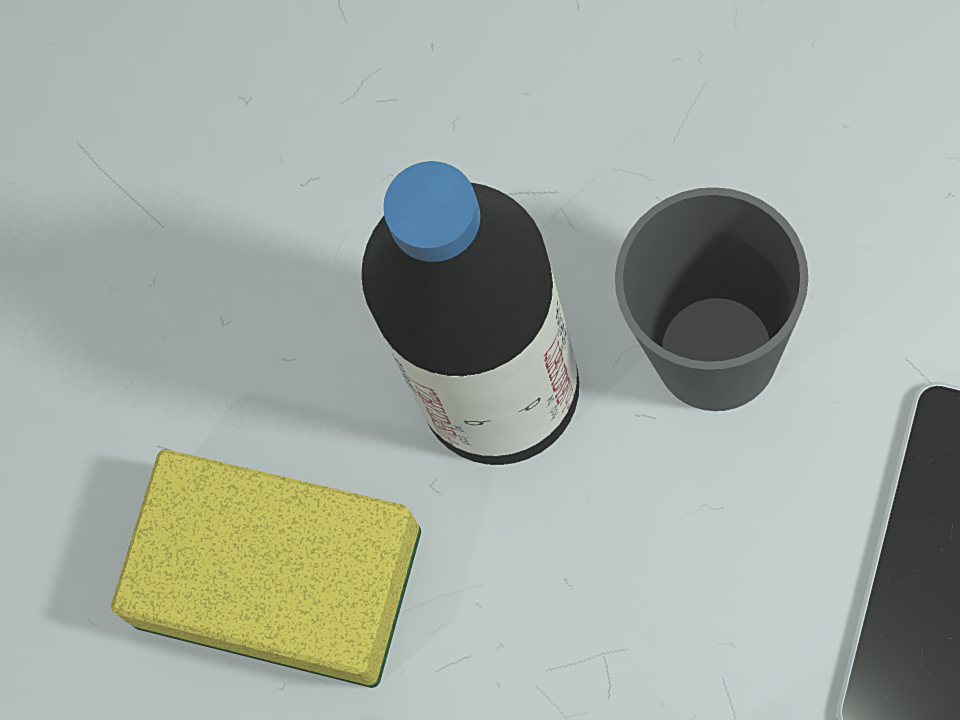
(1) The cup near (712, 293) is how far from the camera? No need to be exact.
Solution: About 94 centimeters.
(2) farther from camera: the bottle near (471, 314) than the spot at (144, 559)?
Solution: No
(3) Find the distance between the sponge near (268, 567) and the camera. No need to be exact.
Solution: Around 90 centimeters.
